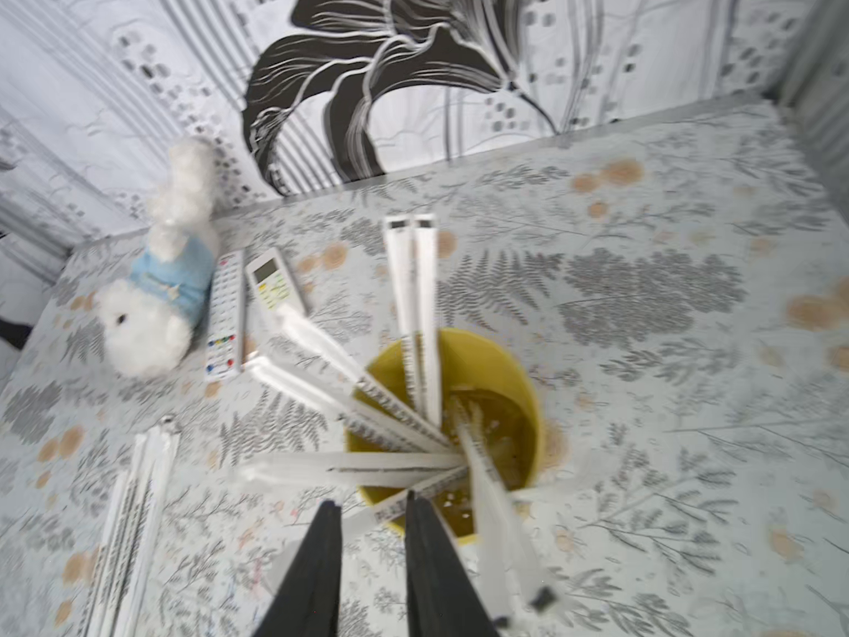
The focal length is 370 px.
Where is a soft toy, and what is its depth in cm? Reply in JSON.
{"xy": [151, 305], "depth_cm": 45.7}
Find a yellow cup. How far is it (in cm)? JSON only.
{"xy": [491, 377], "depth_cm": 26.4}
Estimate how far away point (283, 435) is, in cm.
41.6
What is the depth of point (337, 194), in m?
0.56
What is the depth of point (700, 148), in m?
0.40
